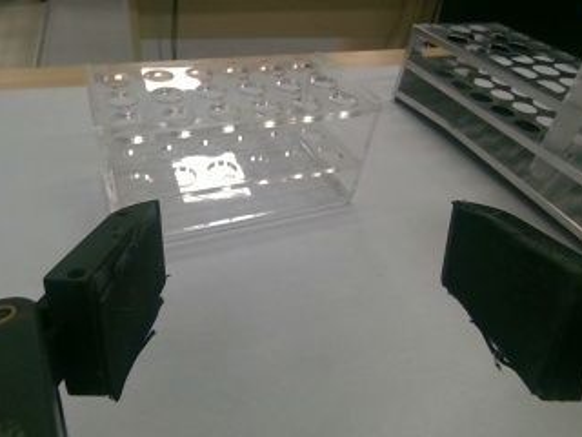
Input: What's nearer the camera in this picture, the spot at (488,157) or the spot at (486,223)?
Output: spot at (486,223)
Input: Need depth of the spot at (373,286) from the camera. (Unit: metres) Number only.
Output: 0.221
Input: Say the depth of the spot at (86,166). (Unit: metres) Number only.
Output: 0.264
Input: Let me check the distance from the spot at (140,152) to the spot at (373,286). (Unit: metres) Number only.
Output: 0.141
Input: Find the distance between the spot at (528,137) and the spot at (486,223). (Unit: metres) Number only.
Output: 0.257
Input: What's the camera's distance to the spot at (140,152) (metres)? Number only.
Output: 0.186
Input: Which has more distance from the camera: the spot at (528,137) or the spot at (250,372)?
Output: spot at (528,137)
